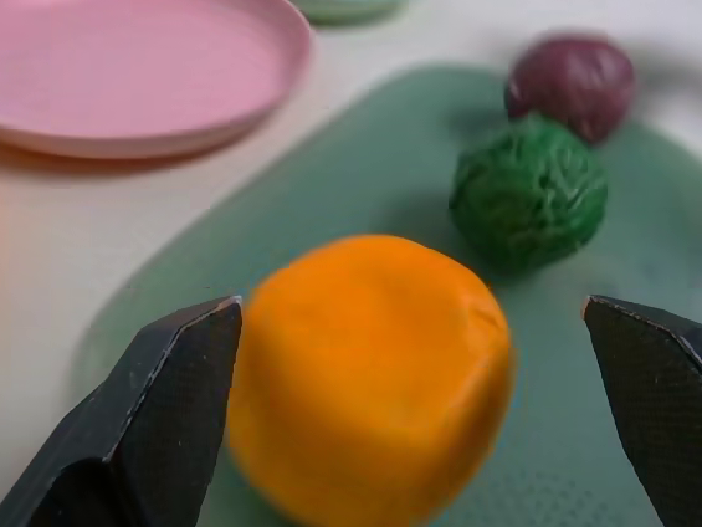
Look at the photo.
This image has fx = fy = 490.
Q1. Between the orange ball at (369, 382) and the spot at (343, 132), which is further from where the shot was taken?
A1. The spot at (343, 132) is farther.

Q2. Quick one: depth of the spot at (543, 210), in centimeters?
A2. Its depth is about 16.3 cm.

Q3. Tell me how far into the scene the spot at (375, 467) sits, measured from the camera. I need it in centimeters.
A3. Around 8.9 cm.

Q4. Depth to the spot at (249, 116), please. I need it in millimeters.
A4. The spot at (249, 116) sits about 225 mm away.

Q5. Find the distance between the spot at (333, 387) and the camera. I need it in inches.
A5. I'd say 3.6 in.

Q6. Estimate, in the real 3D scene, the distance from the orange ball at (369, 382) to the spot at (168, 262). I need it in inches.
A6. Around 4.7 in.

